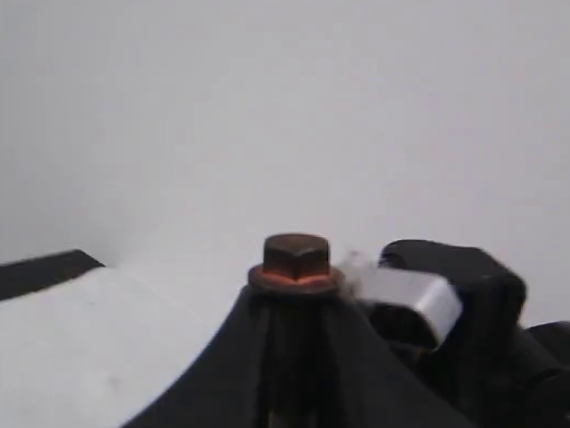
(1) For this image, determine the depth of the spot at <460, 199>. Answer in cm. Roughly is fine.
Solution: That's 59 centimetres.
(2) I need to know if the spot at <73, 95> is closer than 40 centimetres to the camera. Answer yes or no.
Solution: No
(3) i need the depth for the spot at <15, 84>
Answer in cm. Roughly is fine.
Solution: 74 centimetres from the camera.
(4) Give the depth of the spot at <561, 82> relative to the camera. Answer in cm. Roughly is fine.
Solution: It's roughly 53 centimetres from the lens.
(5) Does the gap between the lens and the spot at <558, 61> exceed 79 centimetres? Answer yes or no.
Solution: No
